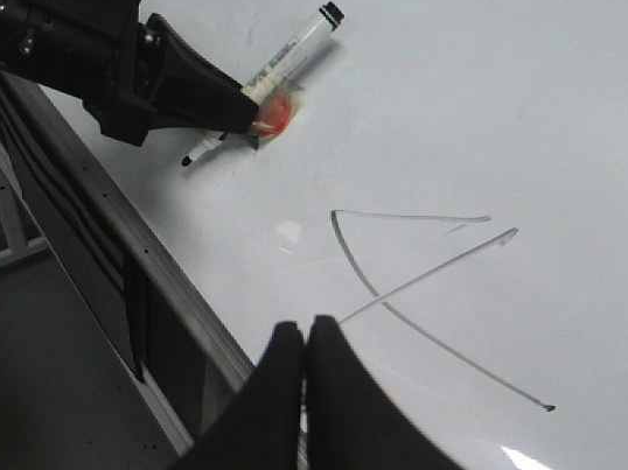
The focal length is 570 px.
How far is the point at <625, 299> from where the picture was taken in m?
approx. 0.262m
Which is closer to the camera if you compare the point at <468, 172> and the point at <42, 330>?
the point at <468, 172>
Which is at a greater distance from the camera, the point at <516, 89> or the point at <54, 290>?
the point at <54, 290>
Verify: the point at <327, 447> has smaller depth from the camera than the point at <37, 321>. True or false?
true
